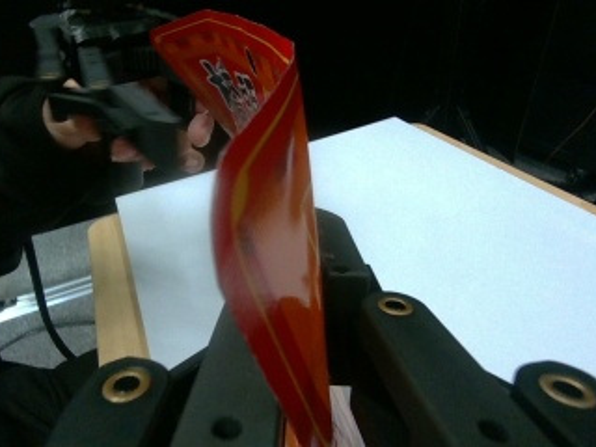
estimated depth of the surface at (110,88): 6.3 inches
camera range to the surface at (593,94): 53.5 inches
the surface at (21,110) vs the surface at (88,269) farther: the surface at (88,269)
the surface at (373,228) observed depth: 19.3 inches
lens-to-surface at (118,222) distance: 21.7 inches
the surface at (403,207) z distance from camera: 20.5 inches
